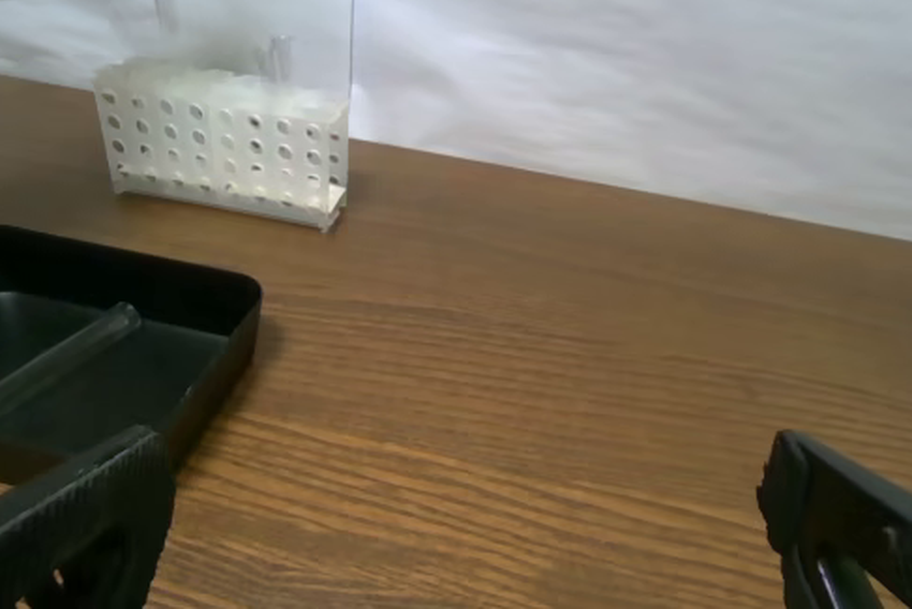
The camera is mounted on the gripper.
Question: Assuming the gripper stays put, which way should the white perforated plastic rack at (220, 143) be moved to align with it? Answer left or right.
Answer: right

Question: If the goal is clearance from the black rectangular plastic tray at (0, 293), is the correct sideways move for the gripper right or left?
Answer: right

Question: Should the white perforated plastic rack at (220, 143) go down or up in the frame in order to reach the black rectangular plastic tray at (0, 293)?
Answer: down

